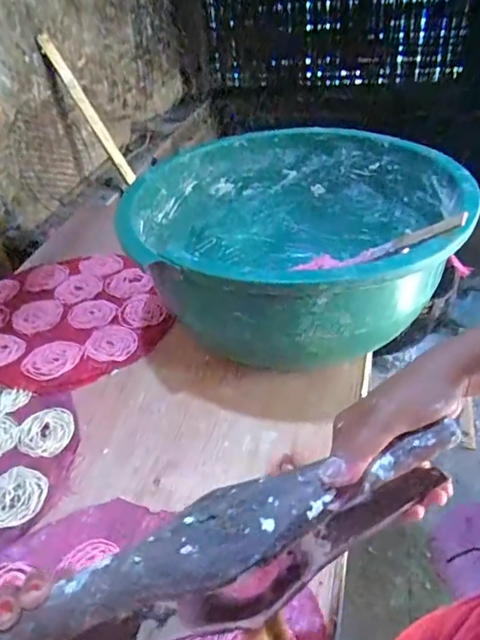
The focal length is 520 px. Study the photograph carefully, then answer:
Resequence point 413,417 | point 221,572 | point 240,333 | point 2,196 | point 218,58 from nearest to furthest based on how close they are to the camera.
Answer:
point 221,572
point 413,417
point 240,333
point 2,196
point 218,58

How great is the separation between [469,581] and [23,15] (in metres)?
1.863

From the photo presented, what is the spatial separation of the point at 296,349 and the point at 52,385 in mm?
356

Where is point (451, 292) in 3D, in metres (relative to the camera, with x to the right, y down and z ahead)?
(0.700, -0.089, 1.696)

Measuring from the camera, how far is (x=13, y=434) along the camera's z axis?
0.651 m

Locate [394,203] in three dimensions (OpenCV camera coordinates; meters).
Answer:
(0.248, -0.186, 0.840)

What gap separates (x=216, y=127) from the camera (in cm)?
225.9

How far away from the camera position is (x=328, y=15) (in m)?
1.935

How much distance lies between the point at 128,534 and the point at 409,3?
6.410ft

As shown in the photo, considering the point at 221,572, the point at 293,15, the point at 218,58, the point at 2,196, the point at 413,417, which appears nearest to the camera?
the point at 221,572

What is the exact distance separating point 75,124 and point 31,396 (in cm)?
94.6

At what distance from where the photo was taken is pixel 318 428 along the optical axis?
617mm

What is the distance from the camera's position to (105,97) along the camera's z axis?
1566 mm

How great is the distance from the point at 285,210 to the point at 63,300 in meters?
0.414

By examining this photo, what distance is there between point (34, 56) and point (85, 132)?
226 millimetres

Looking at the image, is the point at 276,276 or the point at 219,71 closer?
the point at 276,276

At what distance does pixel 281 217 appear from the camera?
3.086 ft

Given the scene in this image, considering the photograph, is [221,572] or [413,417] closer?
[221,572]

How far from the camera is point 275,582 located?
12.65 inches

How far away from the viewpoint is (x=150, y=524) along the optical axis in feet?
1.780

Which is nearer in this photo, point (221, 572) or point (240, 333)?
point (221, 572)

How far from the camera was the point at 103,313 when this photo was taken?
0.842 meters

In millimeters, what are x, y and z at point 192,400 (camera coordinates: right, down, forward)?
(-62, 107, 678)
